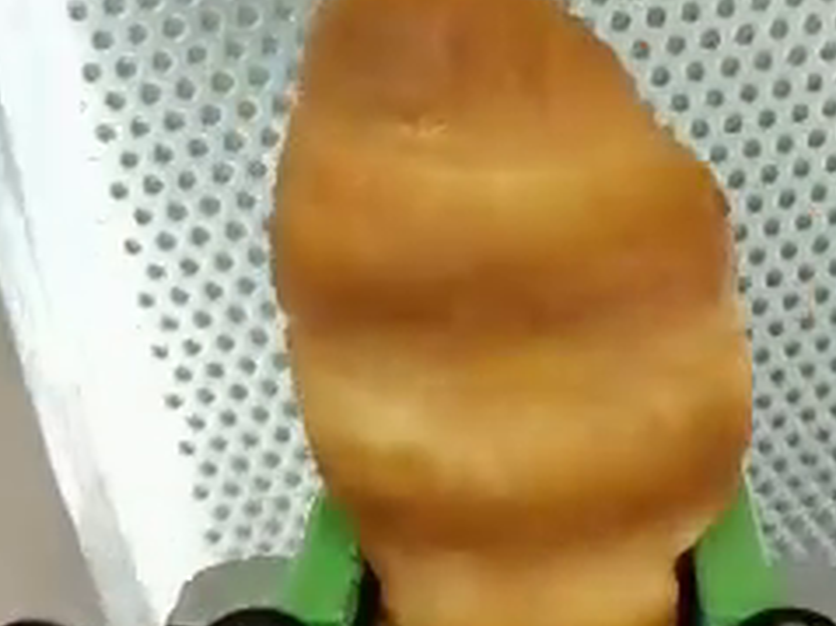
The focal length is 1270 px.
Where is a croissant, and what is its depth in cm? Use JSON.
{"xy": [501, 246], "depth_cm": 10.7}
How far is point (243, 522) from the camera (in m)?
0.312
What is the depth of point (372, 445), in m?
0.107
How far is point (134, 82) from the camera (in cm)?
27.0
